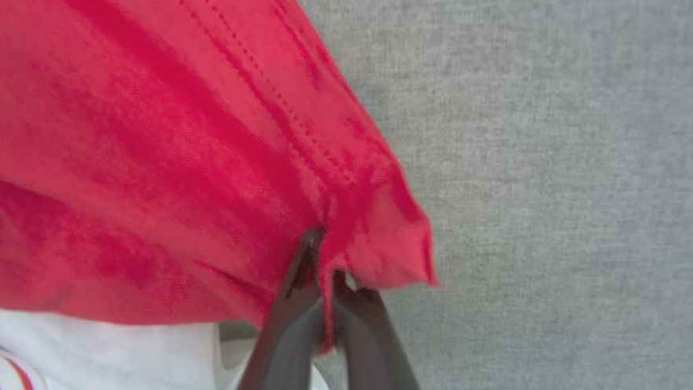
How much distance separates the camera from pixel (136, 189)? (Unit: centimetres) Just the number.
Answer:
10.3
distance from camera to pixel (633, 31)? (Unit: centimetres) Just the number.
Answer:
10.8
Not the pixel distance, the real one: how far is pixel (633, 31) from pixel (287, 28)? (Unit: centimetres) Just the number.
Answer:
9.3
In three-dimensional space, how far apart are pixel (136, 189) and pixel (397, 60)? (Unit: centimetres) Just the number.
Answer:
8.0
